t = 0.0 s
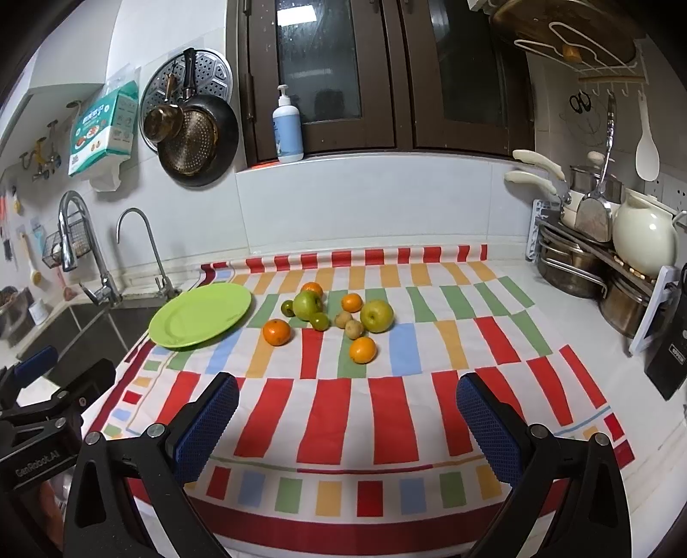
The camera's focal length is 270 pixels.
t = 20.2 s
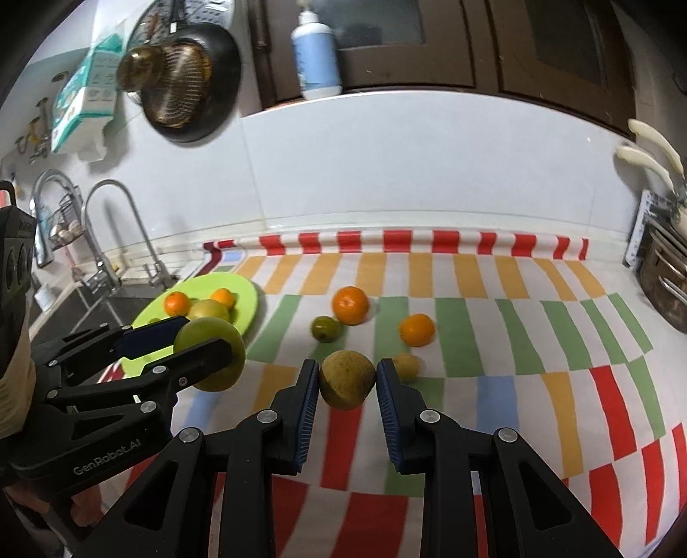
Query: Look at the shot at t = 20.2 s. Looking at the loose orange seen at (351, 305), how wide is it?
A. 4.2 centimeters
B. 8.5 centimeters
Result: A
